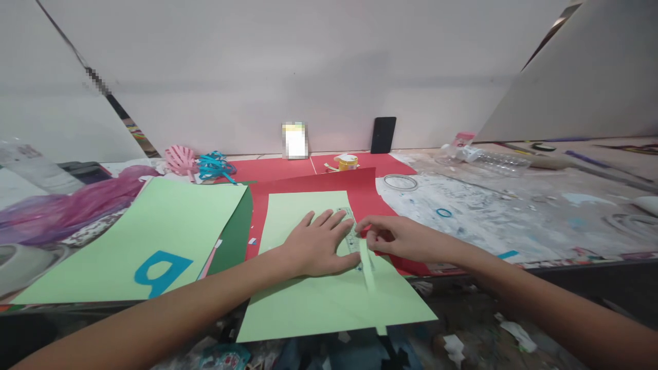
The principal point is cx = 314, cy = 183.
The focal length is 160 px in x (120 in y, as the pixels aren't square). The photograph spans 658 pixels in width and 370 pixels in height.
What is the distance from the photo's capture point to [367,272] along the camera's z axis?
19.1cm

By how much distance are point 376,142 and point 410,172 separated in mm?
195

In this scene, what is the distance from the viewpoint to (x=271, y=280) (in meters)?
0.194

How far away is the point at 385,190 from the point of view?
417 millimetres

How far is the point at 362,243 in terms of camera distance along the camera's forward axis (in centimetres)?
23.5

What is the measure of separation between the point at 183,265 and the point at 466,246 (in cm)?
38.8

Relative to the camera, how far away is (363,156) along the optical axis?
61.3 cm

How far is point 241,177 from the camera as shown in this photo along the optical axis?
49.5 centimetres

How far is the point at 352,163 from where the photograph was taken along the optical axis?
47.7 centimetres

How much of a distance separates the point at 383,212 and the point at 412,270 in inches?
5.53

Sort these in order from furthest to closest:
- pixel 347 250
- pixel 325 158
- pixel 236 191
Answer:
pixel 325 158
pixel 236 191
pixel 347 250

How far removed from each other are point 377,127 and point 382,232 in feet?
1.589

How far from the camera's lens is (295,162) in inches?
22.38

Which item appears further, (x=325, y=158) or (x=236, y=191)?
(x=325, y=158)

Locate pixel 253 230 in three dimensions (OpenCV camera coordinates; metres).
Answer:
(-0.116, 0.119, 0.312)

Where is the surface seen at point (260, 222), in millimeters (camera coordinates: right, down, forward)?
(-107, 104, 330)

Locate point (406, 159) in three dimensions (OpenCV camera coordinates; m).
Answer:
(0.328, -0.116, 0.577)

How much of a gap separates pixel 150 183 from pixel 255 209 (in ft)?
0.871

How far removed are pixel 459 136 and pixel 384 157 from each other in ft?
0.699

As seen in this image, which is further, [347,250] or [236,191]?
[236,191]

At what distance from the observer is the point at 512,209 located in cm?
35.1

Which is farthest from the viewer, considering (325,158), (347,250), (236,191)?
(325,158)
